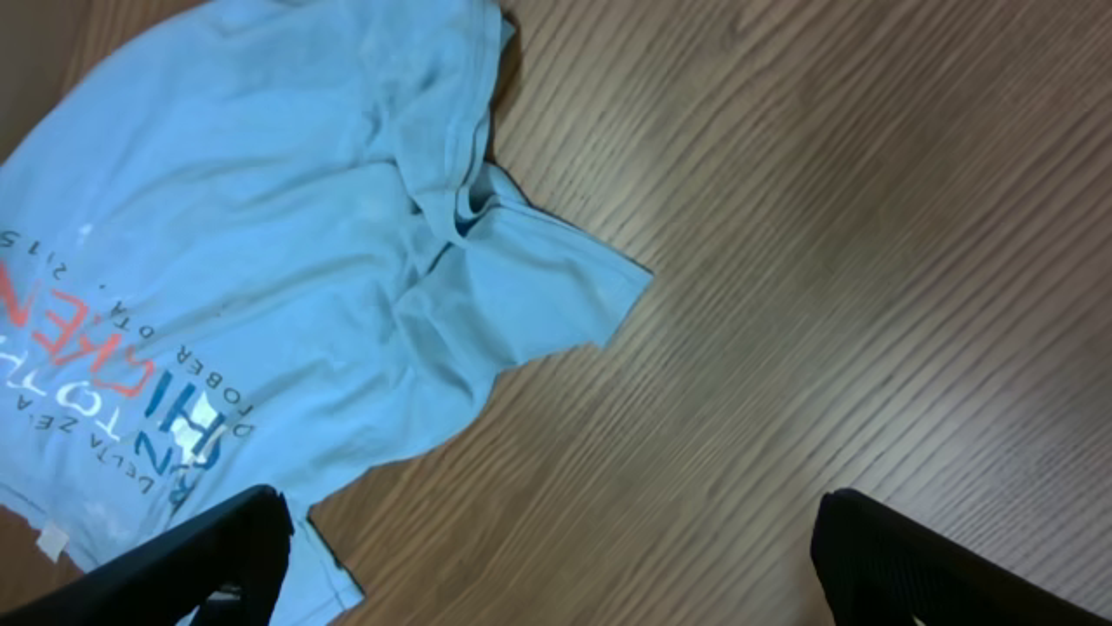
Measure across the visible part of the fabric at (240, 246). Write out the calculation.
True size ≈ 37.1 cm
Edge pixels: (77, 91), (444, 441)
Apparent size = √((444 − 77)² + (441 − 91)²) = 507 px
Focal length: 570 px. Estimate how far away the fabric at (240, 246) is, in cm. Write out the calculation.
Depth = focal length × true size ÷ apparent size = 570 × 37.1 ÷ 507 = 41.7 cm
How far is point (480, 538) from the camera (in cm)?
41.4
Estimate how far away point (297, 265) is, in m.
0.398
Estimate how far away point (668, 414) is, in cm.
35.8
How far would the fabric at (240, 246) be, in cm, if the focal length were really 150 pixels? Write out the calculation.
Depth = focal length × true size ÷ apparent size = 150 × 37.1 ÷ 507 = 11.0 cm
